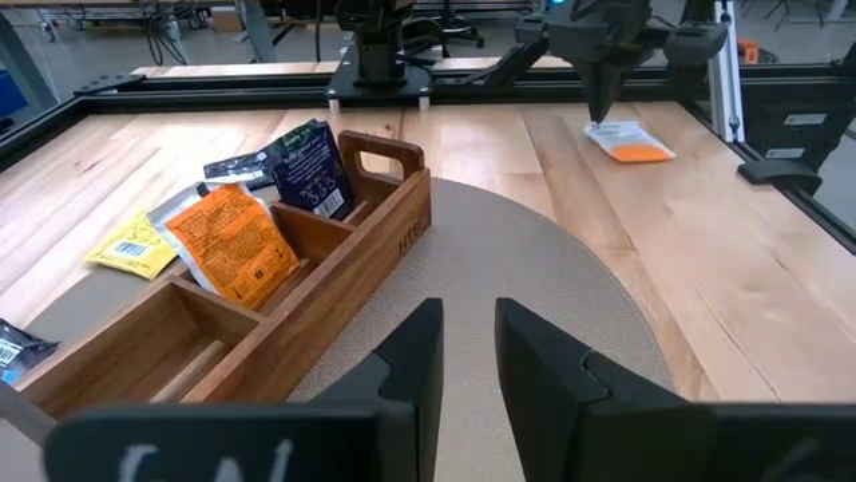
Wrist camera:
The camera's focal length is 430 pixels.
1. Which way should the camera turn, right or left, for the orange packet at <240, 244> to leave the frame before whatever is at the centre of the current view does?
right
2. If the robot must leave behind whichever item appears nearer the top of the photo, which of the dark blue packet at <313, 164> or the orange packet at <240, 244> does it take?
the orange packet
